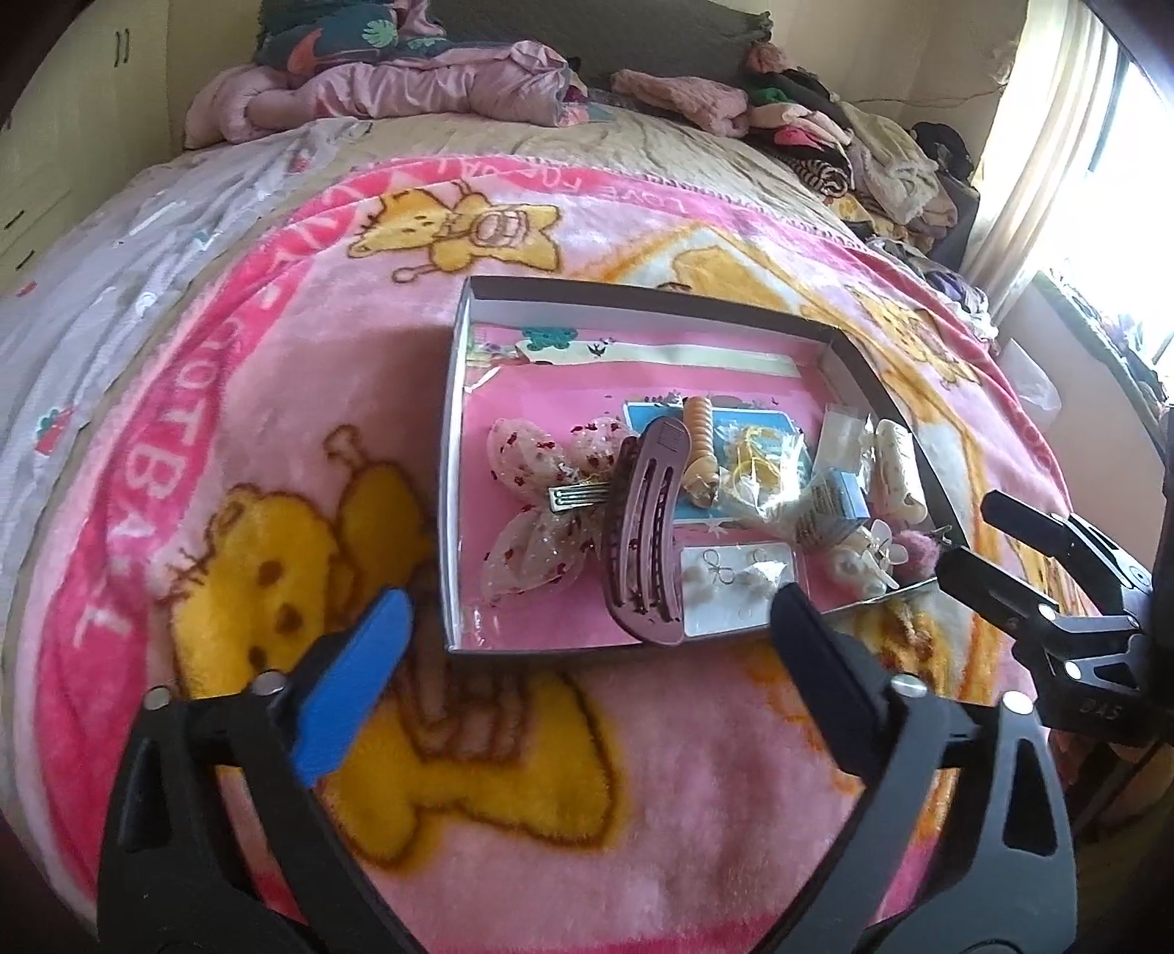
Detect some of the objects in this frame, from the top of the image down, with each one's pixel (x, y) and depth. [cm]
pink blanket: [718, 108]; 108.7 cm
shallow open box: [558, 356]; 28.4 cm
clear plastic bag: [847, 442]; 27.0 cm
clear plastic bag: [766, 470]; 23.4 cm
beige spiral hair tie: [700, 482]; 22.0 cm
white cylindrical roll: [899, 492]; 22.6 cm
small blue box: [833, 505]; 20.6 cm
pink pom-pom: [924, 552]; 20.4 cm
white bow hair clip: [863, 563]; 19.8 cm

